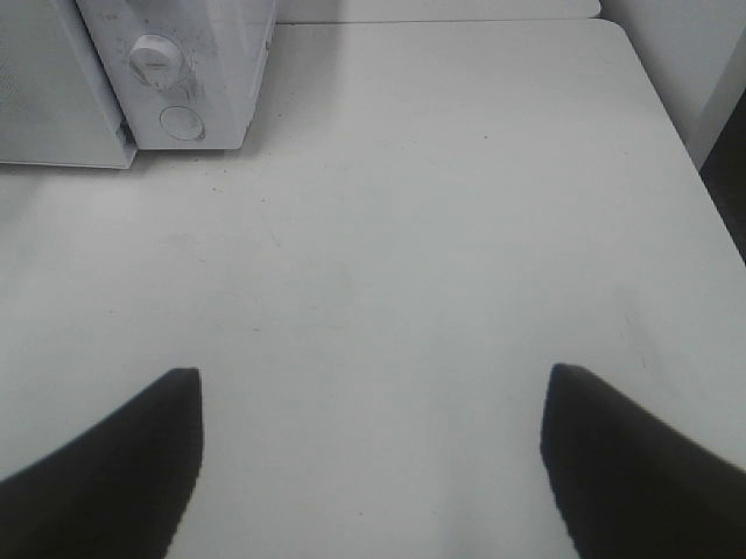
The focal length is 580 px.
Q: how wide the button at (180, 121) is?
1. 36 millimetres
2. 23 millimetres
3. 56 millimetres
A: 1. 36 millimetres
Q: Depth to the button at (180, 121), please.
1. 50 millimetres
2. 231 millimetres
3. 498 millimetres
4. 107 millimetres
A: 3. 498 millimetres
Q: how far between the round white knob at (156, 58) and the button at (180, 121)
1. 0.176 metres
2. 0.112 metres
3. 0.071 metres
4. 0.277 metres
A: 3. 0.071 metres
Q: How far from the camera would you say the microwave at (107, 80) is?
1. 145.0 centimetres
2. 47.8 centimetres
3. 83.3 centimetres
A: 2. 47.8 centimetres
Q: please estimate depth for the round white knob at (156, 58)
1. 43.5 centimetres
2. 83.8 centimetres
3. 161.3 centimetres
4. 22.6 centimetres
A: 1. 43.5 centimetres
